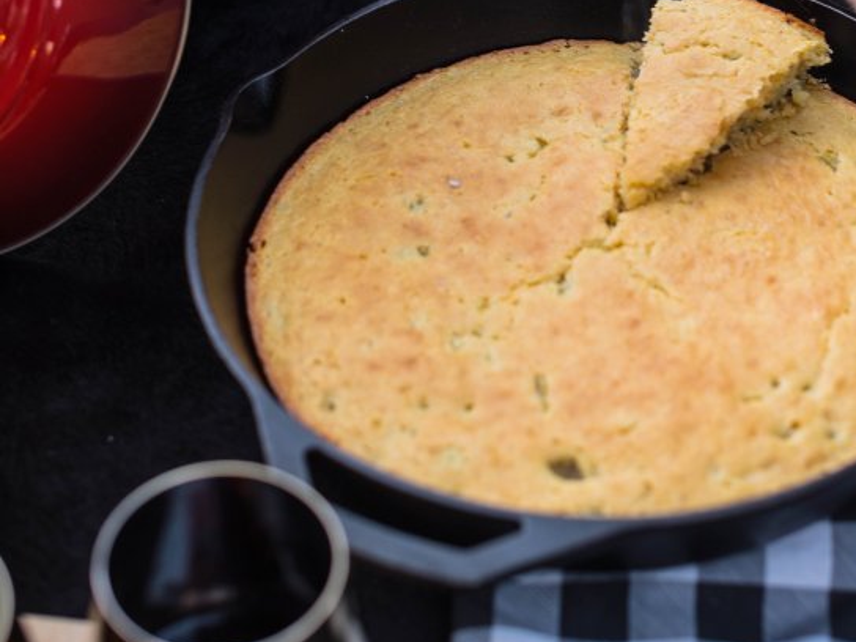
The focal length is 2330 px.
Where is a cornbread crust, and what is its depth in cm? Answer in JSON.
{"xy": [594, 301], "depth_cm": 99.0}
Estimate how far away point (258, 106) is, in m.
1.04
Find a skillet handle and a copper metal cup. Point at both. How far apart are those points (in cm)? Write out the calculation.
Skillet handle: at (422, 518), depth: about 89.7 cm
Copper metal cup: at (239, 620), depth: about 82.8 cm
Difference in the image plane: about 6.5 cm
Depth difference = 89.7 - 82.8 = 6.9 cm
Total distance = sqrt(difference in the image plane^2 + depth difference^2) = sqrt(6.5^2 + 6.9^2) = 9.5 cm
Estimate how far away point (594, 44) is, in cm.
112.6
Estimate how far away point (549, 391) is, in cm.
96.0
